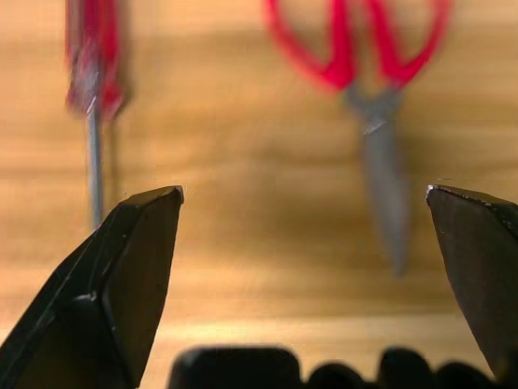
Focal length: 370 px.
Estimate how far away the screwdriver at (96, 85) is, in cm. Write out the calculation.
Actual size ≈ 2.0 cm
Edges: (69, 86), (116, 85)
Apparent size = √((116 - 69)² + (86 - 85)²) = 47 px
Depth = focal length · actual size / apparent size = 370 · 2.0 / 47 = 15.7 cm
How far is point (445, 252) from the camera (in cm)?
9.5
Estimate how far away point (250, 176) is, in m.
0.159
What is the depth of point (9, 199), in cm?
16.1
